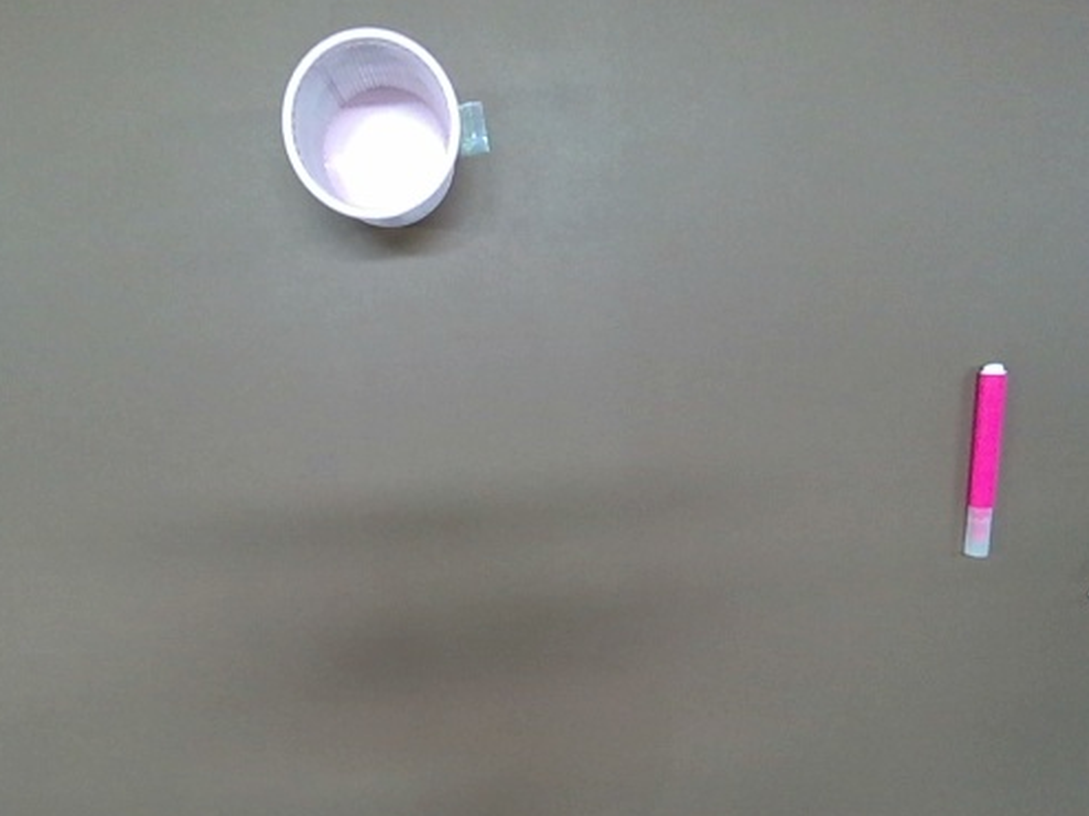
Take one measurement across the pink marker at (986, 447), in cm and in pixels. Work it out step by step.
Physical size ≈ 13.4 cm
Edge pixels: (978, 557), (993, 366)
Apparent size = √((993 − 978)² + (557 − 366)²) = 192 px
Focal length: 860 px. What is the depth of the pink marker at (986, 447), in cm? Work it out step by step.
Distance = focal length × physical size / apparent size = 860 × 13.4 / 192 = 60.0 cm
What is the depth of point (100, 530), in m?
0.578
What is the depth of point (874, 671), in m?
0.626
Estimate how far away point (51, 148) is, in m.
0.511
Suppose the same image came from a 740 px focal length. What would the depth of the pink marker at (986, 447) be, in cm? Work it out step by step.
Distance = focal length × physical size / apparent size = 740 × 13.4 / 192 = 51.6 cm
